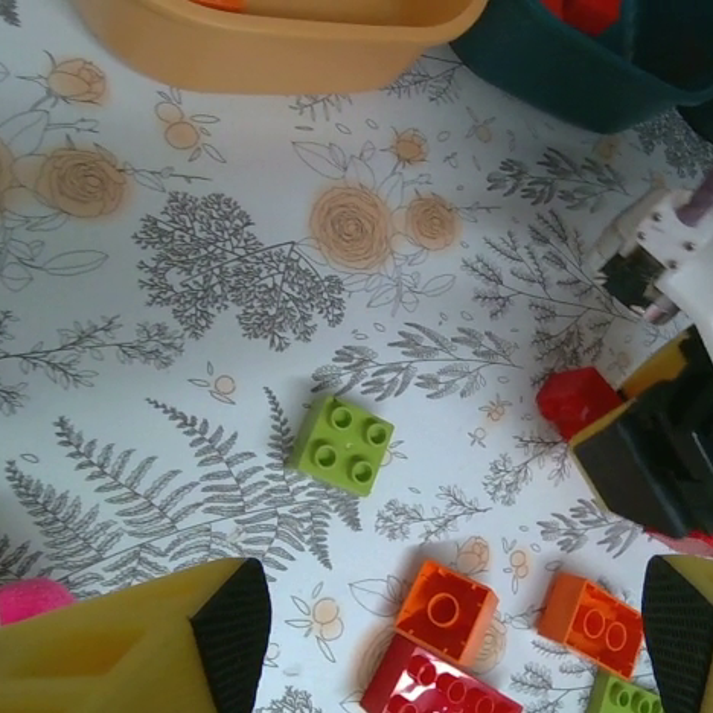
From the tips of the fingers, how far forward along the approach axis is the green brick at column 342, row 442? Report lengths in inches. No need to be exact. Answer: Approx. 5 inches.
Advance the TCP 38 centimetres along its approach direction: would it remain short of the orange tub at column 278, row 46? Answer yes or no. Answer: No
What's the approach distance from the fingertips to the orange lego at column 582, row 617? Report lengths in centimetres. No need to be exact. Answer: Around 13 centimetres to go.
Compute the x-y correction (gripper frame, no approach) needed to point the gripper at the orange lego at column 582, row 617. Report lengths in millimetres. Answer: Move 63 millimetres right and 156 millimetres down.
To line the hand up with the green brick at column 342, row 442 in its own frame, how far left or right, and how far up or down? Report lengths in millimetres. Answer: You'd move 42 millimetres left and 57 millimetres down.
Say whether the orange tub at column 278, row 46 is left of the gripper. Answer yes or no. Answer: Yes
